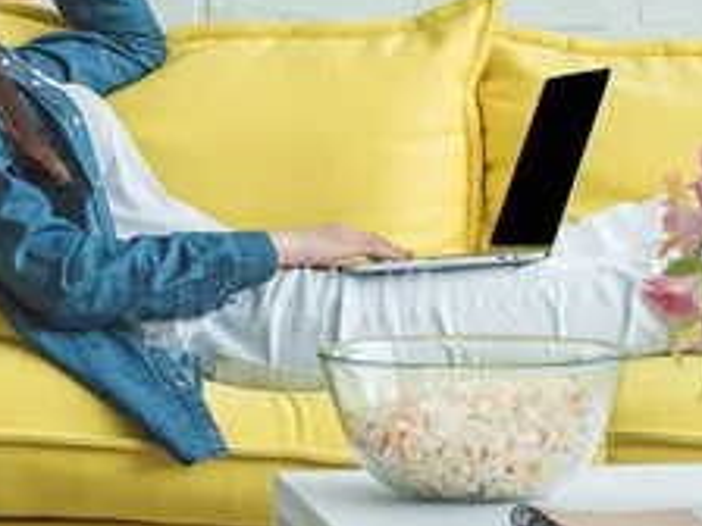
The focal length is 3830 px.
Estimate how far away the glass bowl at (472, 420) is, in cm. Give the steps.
Edge pixels: (325, 377), (620, 377)
Physical size ≈ 25.4 cm
Size in the image = 620 - 325 = 295 px
Depth = focal length * physical size / size in the image = 3830 * 25.4 / 295 = 329.8 cm
